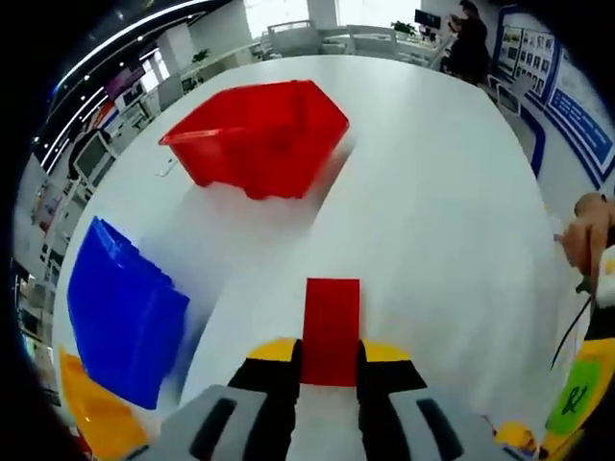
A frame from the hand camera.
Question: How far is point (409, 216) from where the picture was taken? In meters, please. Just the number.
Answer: 0.162

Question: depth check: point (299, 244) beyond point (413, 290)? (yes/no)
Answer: yes

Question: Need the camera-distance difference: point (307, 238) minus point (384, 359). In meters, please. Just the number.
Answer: 0.083

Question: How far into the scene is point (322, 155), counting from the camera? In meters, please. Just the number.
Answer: 0.169

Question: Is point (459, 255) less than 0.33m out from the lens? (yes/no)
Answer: yes

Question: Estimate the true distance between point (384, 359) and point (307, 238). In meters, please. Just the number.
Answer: 0.109

